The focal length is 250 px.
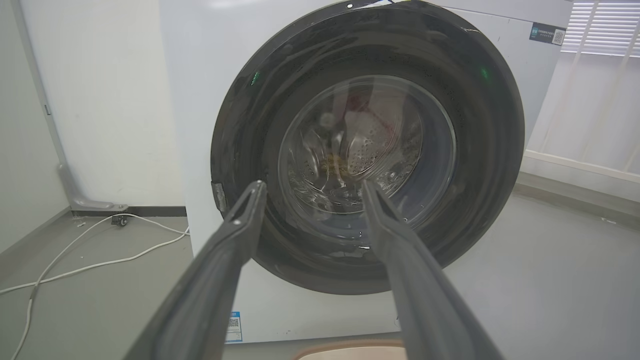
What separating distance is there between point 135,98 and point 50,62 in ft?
0.96

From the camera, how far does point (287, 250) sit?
0.47 metres

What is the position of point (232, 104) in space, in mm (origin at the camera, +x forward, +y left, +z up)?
(333, 119, 92)

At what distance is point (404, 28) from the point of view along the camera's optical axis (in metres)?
0.33

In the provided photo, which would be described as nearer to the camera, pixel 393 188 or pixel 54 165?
pixel 393 188

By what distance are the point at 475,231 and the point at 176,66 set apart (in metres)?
0.57

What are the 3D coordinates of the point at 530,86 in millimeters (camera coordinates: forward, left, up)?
(414, -365, 149)

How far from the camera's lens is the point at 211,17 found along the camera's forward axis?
32.6cm

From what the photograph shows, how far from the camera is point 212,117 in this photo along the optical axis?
0.37m

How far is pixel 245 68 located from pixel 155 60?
74.7 cm

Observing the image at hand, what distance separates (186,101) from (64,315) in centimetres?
77.3

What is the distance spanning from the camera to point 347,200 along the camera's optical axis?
1.686 ft

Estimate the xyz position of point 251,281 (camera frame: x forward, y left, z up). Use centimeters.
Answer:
(51.0, 14.3, -22.8)

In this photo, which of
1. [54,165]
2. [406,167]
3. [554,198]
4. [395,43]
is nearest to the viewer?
[395,43]

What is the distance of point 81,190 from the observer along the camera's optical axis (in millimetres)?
1003

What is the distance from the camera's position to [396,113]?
1.409 feet

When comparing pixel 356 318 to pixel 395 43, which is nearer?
pixel 395 43

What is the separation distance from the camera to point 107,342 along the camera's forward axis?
58.2cm

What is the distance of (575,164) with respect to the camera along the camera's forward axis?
1286mm

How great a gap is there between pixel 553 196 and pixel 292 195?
171.5 cm

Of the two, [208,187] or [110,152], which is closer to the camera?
[208,187]

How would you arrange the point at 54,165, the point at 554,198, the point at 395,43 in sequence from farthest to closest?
1. the point at 554,198
2. the point at 54,165
3. the point at 395,43

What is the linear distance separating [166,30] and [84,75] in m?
0.82
